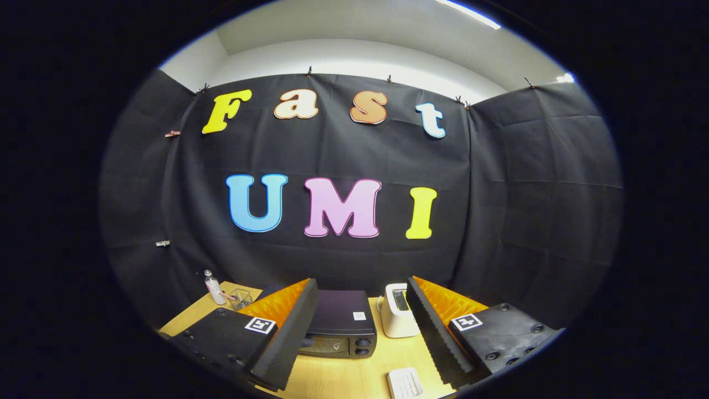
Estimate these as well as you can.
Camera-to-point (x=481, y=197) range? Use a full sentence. Along the camera's viewing axis, point (x=481, y=197) is 96.7 centimetres out.
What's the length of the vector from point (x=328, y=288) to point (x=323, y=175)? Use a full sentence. In the real scene, point (x=328, y=288) and point (x=323, y=175) are separated by 67.6 centimetres, point to point.
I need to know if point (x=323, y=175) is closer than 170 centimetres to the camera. yes
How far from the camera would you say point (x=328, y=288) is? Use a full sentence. The camera sees point (x=328, y=288) at a depth of 87.2 centimetres.
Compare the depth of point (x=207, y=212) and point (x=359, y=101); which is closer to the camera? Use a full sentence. Of point (x=207, y=212) and point (x=359, y=101), the lower depth value goes to point (x=207, y=212).
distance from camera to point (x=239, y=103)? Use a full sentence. The camera sees point (x=239, y=103) at a depth of 74.1 centimetres.
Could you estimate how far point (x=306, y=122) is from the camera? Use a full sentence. The distance from the camera to point (x=306, y=122) comes out to 83.9 centimetres.
